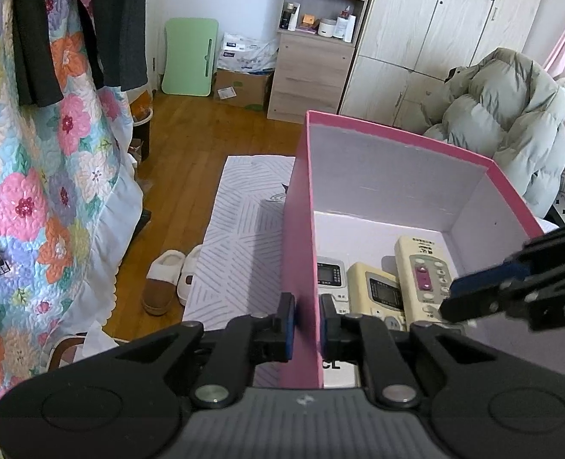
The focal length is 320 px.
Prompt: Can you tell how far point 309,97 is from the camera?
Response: 195.1cm.

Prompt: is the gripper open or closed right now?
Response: It looks closed or nearly closed, with its fingers on the bin's wall.

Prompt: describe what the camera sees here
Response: A black gripper is at the wall of a white bin with a pink rim that holds several remote-like devices, with a wooden floor, floral fabric and cabinets in the background.

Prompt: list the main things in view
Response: bin, remote-like devices, black gripper, slippers, floral fabric, cabinets, cardboard box, puffy jacket

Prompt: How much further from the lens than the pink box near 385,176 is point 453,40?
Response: 124.8cm.

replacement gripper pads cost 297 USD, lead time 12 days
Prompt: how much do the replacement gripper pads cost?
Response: The replacement gripper pads cost 297 USD.

